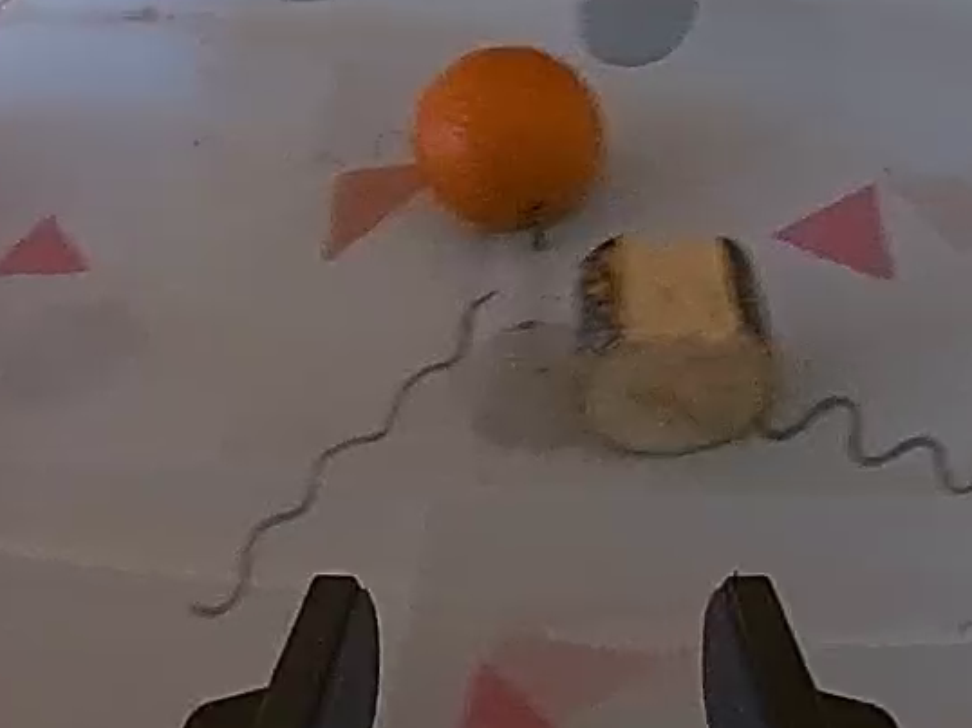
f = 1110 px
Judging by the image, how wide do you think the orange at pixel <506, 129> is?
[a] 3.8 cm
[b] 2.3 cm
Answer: [a] 3.8 cm
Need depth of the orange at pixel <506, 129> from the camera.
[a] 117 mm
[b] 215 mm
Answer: [b] 215 mm
